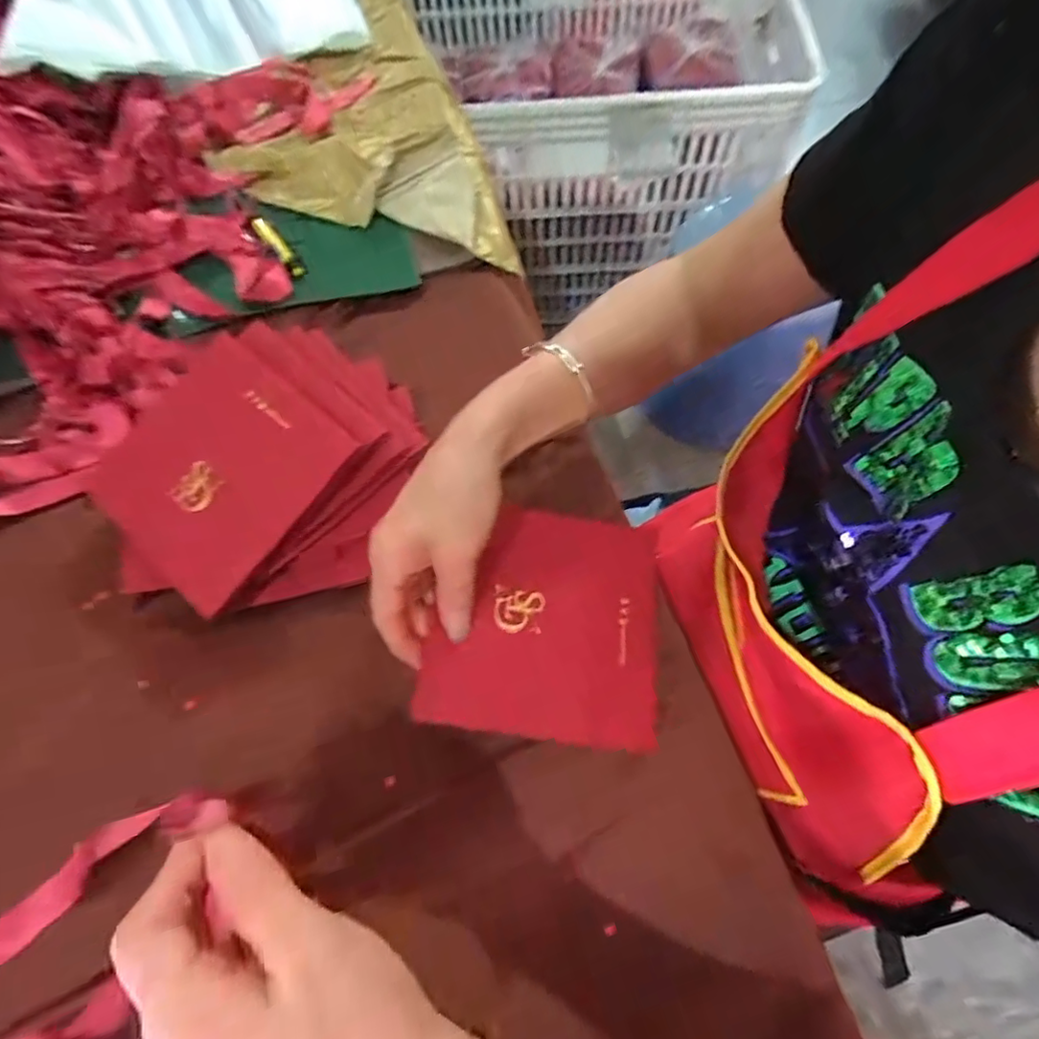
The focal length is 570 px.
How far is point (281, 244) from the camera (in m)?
0.470
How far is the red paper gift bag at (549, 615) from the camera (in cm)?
34.5
